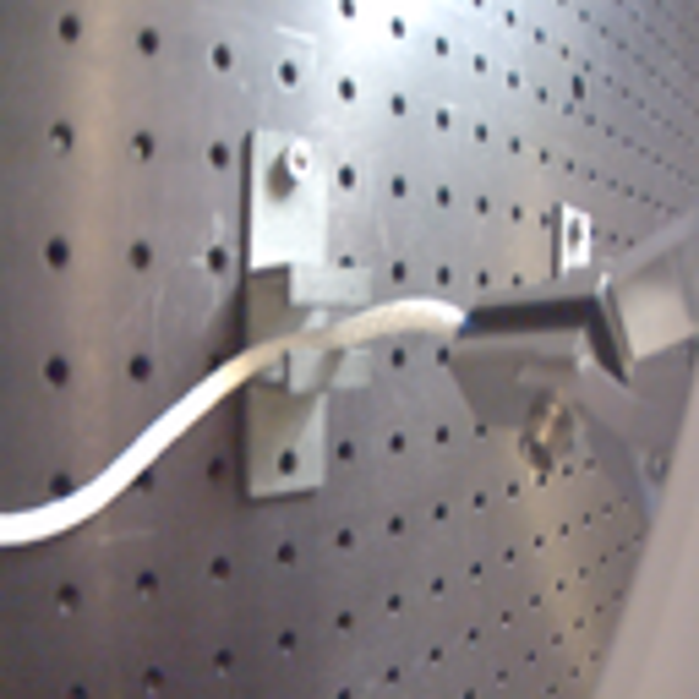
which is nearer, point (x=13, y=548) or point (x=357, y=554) point (x=13, y=548)
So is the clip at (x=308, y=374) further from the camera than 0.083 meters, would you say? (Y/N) Y
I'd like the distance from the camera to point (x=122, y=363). 0.153 meters
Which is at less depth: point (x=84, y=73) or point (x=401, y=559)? point (x=84, y=73)
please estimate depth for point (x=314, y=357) 0.159 meters
